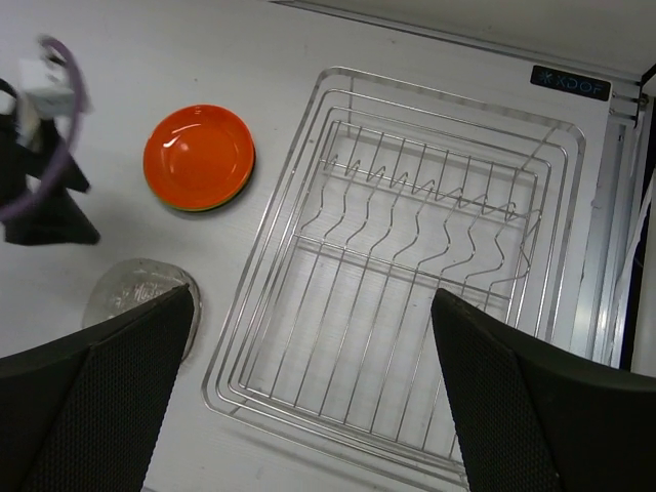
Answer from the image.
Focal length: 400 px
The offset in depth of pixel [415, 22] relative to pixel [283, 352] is 5 in.
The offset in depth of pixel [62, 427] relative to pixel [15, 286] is -18 in.
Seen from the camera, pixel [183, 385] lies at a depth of 19 in.
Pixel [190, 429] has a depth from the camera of 19 in.
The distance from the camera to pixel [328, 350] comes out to 19 in.
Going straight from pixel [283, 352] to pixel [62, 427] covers 17 in.
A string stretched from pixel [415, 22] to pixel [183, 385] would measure 24 in.
